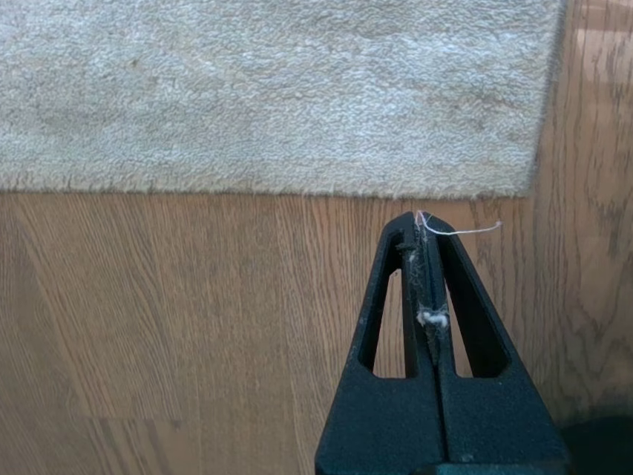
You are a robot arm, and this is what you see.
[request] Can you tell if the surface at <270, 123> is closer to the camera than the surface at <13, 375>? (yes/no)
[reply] yes
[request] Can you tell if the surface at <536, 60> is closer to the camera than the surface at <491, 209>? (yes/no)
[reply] yes
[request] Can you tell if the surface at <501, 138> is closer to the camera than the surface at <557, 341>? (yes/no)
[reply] yes
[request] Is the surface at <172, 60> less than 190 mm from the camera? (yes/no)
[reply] no
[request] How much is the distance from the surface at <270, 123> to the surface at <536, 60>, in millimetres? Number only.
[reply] 225
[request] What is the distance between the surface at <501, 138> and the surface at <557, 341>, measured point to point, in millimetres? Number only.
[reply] 232
